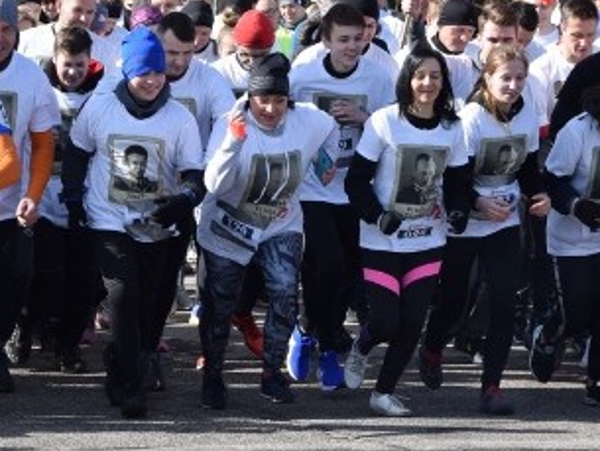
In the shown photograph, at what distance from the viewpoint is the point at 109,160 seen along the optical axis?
11.2 meters

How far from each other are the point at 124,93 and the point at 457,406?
2.16 m

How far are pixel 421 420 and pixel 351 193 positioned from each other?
1106mm

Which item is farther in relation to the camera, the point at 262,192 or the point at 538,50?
the point at 538,50

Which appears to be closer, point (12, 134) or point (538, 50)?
point (12, 134)

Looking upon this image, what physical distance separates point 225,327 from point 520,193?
1.56 meters

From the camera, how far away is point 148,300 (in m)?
11.4

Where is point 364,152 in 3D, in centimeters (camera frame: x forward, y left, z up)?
(1129, -30, 34)

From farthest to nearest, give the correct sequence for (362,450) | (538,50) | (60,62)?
(538,50) > (60,62) > (362,450)

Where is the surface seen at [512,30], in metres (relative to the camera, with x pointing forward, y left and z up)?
(12.40, -1.09, 1.00)

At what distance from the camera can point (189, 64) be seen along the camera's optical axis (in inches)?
491

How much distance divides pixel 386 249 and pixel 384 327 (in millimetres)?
370

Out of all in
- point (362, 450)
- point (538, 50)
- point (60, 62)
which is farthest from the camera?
point (538, 50)

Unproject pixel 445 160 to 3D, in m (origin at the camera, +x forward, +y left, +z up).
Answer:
(11.26, -0.68, 0.30)

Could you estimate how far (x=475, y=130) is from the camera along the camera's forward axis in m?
11.4

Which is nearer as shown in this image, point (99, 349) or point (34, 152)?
point (34, 152)

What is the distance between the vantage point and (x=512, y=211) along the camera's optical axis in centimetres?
1146

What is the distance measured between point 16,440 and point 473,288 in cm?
294

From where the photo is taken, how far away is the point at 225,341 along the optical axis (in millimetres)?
11428

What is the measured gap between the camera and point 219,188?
11.3 metres

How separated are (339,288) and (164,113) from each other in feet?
4.70

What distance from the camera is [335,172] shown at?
12.1 metres

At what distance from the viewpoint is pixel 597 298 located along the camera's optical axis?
11.5 meters
